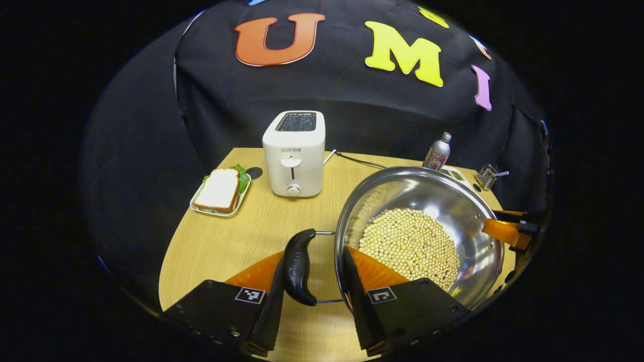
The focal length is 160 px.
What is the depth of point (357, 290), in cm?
7.5
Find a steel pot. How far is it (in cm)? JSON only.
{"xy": [427, 196], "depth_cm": 21.4}
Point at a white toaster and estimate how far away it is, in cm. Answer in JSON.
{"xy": [294, 153], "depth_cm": 27.1}
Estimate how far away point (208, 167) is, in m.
0.578
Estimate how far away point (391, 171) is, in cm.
20.5
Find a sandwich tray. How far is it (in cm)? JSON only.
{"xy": [235, 210], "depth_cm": 29.4}
